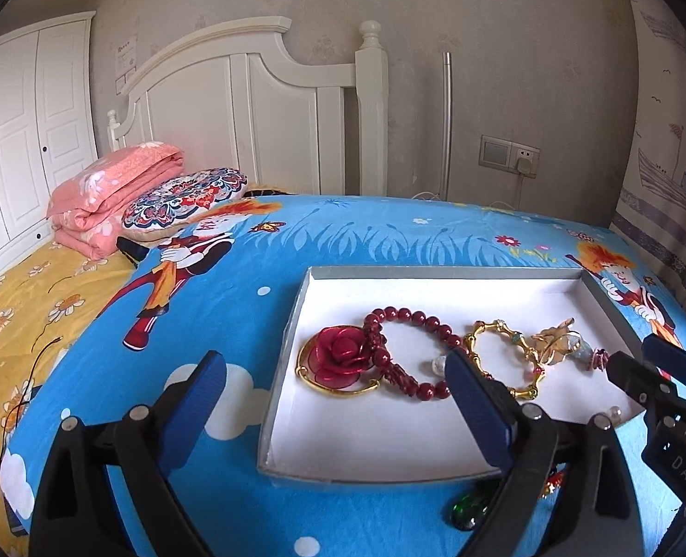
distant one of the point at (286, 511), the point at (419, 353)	point at (419, 353)
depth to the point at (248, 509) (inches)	4
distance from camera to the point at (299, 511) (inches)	4
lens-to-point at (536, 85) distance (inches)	19
